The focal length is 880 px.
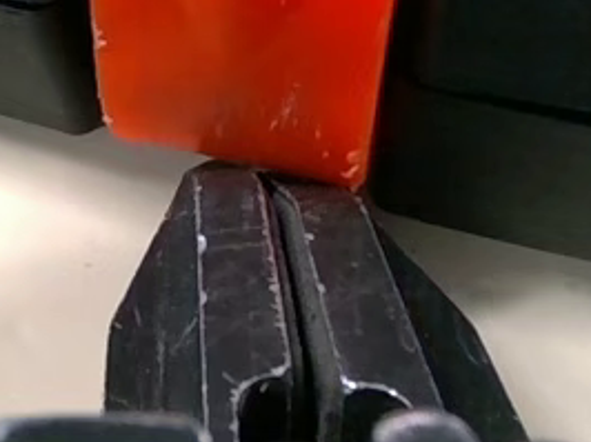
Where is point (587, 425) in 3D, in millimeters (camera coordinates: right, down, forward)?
(31, 21, 98)

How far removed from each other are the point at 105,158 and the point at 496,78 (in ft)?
0.194

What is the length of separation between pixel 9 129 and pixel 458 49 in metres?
0.070

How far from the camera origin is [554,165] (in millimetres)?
84

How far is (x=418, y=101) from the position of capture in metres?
0.081

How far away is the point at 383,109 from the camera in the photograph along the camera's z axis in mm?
85

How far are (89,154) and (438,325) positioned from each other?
2.48 inches

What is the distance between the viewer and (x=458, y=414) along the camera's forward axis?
0.207ft

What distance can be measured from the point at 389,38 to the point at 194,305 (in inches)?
1.14

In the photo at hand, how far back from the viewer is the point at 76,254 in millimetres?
109

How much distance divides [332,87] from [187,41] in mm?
13

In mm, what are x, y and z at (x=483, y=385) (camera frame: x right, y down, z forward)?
(13, 12, 66)

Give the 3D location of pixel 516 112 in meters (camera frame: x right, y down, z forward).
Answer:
(0.019, -0.010, 0.078)

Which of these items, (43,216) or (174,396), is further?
(43,216)

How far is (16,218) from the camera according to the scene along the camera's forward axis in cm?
11.1

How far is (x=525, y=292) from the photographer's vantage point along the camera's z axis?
0.349 ft

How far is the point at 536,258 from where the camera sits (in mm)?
109

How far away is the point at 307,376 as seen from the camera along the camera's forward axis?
2.65 inches
